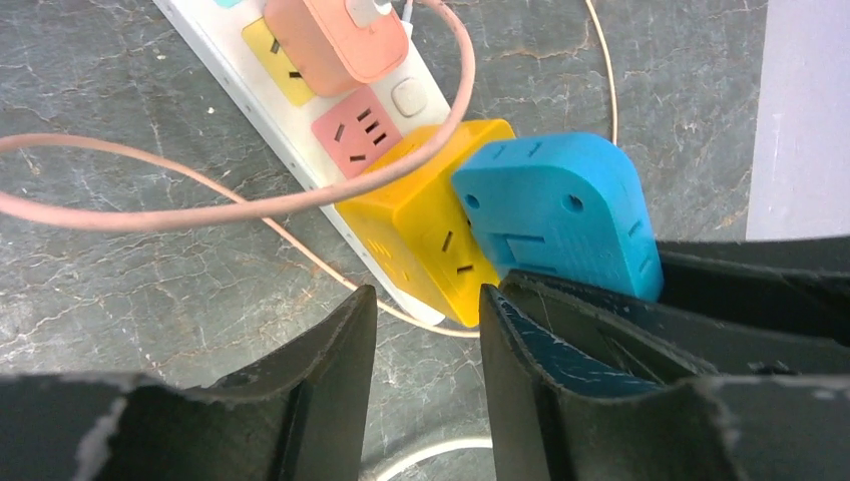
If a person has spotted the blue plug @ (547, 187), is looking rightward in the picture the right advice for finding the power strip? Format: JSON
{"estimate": "no"}
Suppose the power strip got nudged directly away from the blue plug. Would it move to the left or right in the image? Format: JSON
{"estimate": "left"}
